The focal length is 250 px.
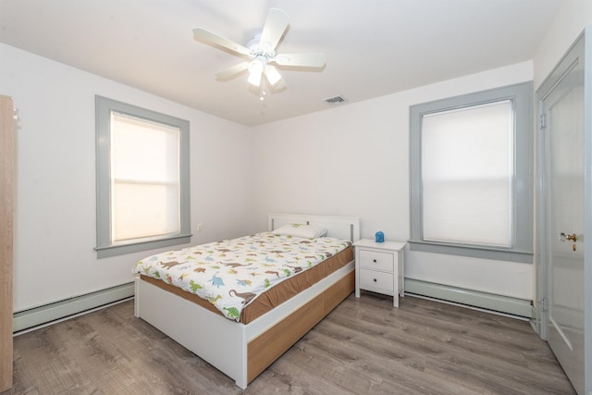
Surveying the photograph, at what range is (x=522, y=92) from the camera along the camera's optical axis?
8.13 ft

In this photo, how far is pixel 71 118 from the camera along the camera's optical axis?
2525mm

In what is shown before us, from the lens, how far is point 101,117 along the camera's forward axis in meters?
2.71

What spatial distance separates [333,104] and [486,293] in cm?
291

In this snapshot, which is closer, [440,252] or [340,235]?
[440,252]

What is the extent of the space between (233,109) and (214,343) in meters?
3.07

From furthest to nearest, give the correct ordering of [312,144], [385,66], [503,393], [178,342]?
[312,144] > [385,66] > [178,342] > [503,393]

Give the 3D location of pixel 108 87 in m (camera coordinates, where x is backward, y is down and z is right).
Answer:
(-2.77, -1.23, -2.09)

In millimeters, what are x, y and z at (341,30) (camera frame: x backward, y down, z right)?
(-1978, -1326, 365)

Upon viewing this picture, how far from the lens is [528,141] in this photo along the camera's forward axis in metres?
2.43

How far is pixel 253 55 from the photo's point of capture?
1.89 metres

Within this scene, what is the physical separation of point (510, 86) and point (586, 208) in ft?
5.73

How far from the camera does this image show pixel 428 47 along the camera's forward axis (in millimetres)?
2219

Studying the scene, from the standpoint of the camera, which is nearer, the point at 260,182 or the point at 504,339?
the point at 504,339

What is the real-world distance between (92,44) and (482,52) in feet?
11.4

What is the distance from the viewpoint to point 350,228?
347 centimetres

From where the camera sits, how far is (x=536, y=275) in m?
2.33

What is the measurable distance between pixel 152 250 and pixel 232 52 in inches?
101

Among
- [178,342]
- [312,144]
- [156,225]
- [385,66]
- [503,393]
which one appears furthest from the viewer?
[312,144]

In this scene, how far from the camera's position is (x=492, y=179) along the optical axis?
8.63 ft

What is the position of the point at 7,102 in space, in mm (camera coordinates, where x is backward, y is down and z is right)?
(-1570, -603, -1823)

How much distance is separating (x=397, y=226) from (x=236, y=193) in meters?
2.65

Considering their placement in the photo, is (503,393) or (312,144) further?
(312,144)
